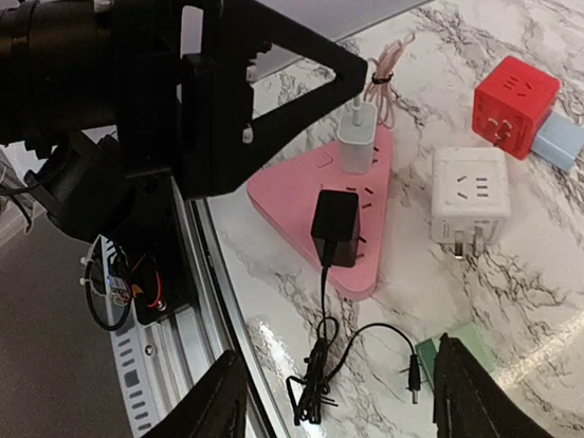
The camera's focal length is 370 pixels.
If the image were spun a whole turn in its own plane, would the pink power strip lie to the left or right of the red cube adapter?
Left.

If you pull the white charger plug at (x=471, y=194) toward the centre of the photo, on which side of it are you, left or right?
Left.

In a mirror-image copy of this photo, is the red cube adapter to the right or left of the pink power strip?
Left.

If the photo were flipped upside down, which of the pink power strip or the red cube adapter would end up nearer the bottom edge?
The red cube adapter.

